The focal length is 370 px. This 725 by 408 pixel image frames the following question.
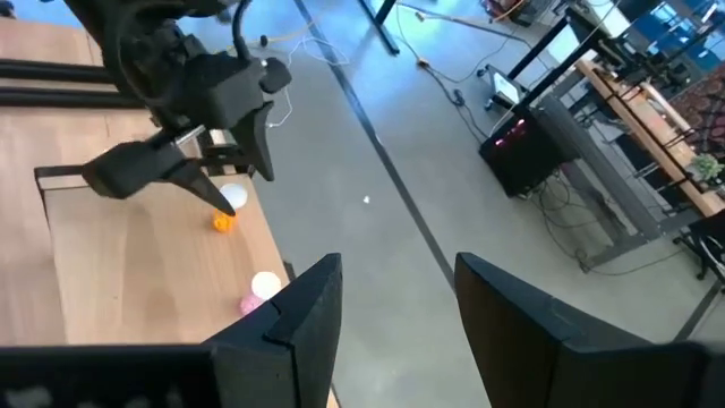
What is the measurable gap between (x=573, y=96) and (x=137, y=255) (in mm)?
3183

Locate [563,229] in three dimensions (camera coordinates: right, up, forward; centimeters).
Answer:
(146.6, -19.5, 276.2)

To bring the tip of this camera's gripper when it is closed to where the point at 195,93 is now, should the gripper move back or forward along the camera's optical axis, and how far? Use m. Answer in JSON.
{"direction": "forward", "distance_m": 0.165}

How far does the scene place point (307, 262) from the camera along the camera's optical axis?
157.1 cm

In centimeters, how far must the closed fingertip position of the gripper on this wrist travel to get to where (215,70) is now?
24.8

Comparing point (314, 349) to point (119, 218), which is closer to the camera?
point (314, 349)

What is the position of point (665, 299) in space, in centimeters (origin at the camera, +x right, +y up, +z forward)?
(238.5, -77.5, 292.7)

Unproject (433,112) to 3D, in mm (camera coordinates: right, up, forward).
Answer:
(477, 682, 2753)

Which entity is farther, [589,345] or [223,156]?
[223,156]

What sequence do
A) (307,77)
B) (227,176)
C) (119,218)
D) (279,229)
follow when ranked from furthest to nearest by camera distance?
(307,77)
(279,229)
(227,176)
(119,218)

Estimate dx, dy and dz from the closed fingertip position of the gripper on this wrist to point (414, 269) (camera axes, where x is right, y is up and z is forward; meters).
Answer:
(0.210, -0.307, 1.720)

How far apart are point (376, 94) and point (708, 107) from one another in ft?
8.461

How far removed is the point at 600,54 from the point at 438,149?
1420 millimetres

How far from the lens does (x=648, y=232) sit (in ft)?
7.417

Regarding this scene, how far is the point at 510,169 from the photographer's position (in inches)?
103.51

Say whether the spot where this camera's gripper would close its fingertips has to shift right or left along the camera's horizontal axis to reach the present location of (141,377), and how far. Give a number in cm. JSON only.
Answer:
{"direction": "left", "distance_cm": 3.3}

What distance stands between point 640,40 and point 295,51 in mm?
2410

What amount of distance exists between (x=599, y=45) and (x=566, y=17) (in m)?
0.339

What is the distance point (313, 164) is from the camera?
1.887 metres

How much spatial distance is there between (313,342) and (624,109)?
108.08 inches

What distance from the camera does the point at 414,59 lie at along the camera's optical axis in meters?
3.071

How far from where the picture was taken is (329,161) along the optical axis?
6.416ft

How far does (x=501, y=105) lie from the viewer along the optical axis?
127.47 inches

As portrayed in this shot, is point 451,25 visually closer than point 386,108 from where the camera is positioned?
No

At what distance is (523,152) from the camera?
8.273ft

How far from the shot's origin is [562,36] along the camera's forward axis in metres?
3.715

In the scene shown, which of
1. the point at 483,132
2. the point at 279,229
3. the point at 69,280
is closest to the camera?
the point at 69,280
